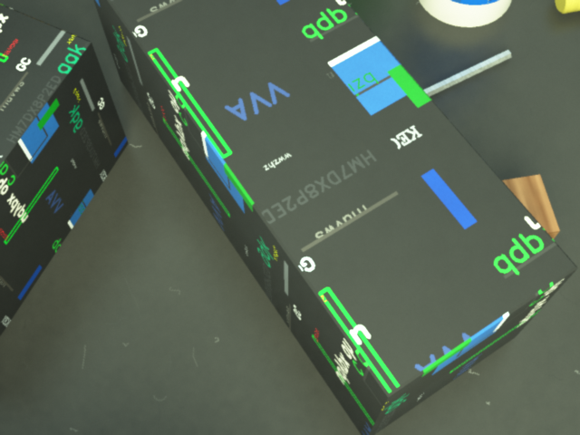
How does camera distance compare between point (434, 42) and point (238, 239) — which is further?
point (434, 42)

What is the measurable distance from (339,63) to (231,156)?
0.165 ft

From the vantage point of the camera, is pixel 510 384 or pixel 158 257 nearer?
pixel 510 384

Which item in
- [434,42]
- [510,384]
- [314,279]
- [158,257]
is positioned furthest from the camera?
[434,42]

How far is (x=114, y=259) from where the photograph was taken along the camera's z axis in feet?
1.03

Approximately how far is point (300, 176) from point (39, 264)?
121 mm

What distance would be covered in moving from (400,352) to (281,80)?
0.10m

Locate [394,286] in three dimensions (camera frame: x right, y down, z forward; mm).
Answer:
(31, 20, 232)

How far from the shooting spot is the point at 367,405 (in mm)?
249

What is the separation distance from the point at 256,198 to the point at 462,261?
0.215 ft

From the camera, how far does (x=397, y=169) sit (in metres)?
0.25

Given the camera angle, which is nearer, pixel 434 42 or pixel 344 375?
pixel 344 375

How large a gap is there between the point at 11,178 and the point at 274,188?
0.09 m

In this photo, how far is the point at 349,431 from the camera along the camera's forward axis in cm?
28.7

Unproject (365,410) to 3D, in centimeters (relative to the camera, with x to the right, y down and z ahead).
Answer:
(2.5, 6.2, 25.5)

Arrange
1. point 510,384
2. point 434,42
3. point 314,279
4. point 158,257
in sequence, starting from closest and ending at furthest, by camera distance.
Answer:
point 314,279
point 510,384
point 158,257
point 434,42

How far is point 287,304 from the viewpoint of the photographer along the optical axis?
0.915 feet

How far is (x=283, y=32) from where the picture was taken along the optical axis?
27.1 cm

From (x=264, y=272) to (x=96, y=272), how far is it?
0.239 ft

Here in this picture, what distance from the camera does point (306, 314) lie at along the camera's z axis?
0.845 ft

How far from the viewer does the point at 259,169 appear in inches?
9.78

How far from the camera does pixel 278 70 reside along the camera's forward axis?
0.27 meters

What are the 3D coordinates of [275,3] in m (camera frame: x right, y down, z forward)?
(-0.005, -0.075, 0.277)
